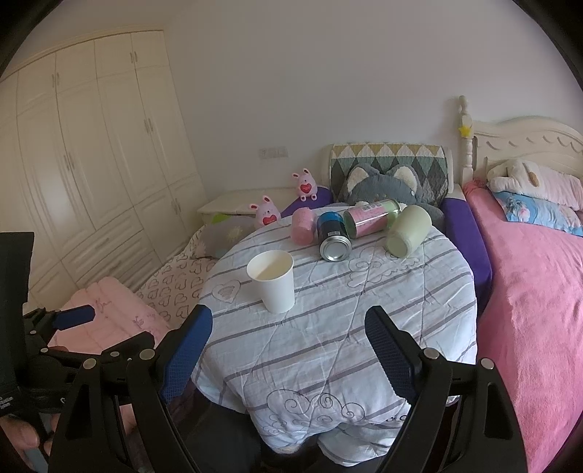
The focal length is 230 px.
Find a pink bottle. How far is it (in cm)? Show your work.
Location: (302, 219)
Edge pixels: (301, 245), (304, 207)
Span in the image = sqrt((304 - 301)^2 + (245 - 207)^2) = 38 px
True span ≈ 9.2 cm
Distance from the camera = focal length * true span / span in the image = 230 * 9.2 / 38 = 55.7 cm
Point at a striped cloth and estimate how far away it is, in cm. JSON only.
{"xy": [304, 370], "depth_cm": 26.8}
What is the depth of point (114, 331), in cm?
63.2
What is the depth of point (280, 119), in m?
1.40
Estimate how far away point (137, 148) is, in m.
1.48
